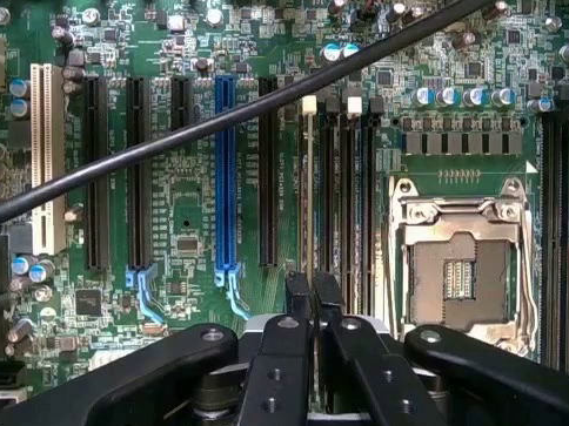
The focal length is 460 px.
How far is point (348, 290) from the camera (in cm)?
22.7
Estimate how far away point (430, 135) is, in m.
0.224
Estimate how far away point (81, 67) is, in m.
0.219
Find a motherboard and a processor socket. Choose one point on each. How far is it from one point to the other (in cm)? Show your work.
Motherboard: pixel (183, 186), depth ≈ 22.5 cm
Processor socket: pixel (460, 266), depth ≈ 23.1 cm
Offset in the image plane ≈ 14.3 cm
Depth offset = 23.1 − 22.5 = 0.6 cm
Straight-line distance = √(offset in the image plane² + depth offset²) = √(14.3² + 0.6²) = 14.3 cm
